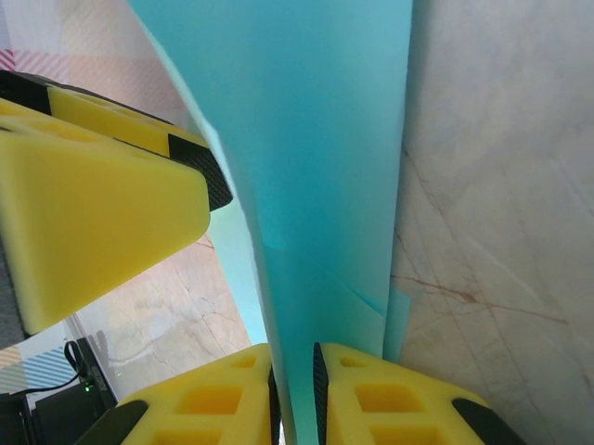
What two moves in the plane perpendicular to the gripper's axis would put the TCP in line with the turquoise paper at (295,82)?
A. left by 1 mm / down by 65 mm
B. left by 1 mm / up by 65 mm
B

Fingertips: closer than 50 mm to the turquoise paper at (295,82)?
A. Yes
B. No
B

